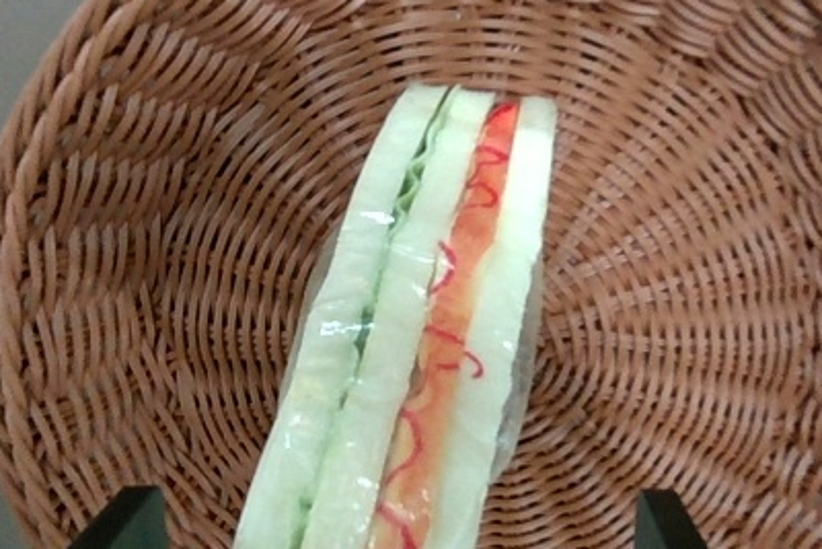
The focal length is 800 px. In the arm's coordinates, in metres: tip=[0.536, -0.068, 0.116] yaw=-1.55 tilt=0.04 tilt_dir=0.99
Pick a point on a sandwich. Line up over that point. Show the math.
Sandwich: at (412, 383)
Going straight down, the gripper lands at: (407, 501)
Offset right in the picture ~ -0.001 m
Offset up in the picture ~ 0.020 m
Picture right, in the arm's axes = (cos(yaw), sin(yaw)) = (cos(-1.55), sin(-1.55)) = (0.021, -1.000)
Picture up, in the arm's axes = (-sin(yaw), cos(yaw)) = (1.000, 0.021)
Move = offset right * picture right + offset up * picture up = -0.001 * (0.021, -1.000) + 0.020 * (1.000, 0.021) = (0.020, 0.001) m
Target = tip + move = (0.536, -0.068) + (0.020, 0.001) = (0.556, -0.067) m
Length of the move = sqrt(0.020**2 + 0.001**2) = 0.02002 m
Lined up already (within 0.02 m)? 0.02002 >= 0.02, so no
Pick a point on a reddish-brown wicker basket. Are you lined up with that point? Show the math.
Reddish-brown wicker basket: at (767, 278)
Going straight down, the gripper lands at: (407, 501)
Offset right in the picture ~ 0.108 m
Offset up in the picture ~ 0.027 m
Picture right, in the arm's axes = (cos(yaw), sin(yaw)) = (cos(-1.55), sin(-1.55)) = (0.021, -1.000)
Picture up, in the arm's axes = (-sin(yaw), cos(yaw)) = (1.000, 0.021)
Move = offset right * picture right + offset up * picture up = 0.108 * (0.021, -1.000) + 0.027 * (1.000, 0.021) = (0.029, -0.107) m
Target = tip + move = (0.536, -0.068) + (0.029, -0.107) = (0.565, -0.175) m
Length of the move = sqrt(0.029**2 + (-0.107)**2) = 0.111 m
Lined up (within 0.02 m)? 0.111 >= 0.02, so no
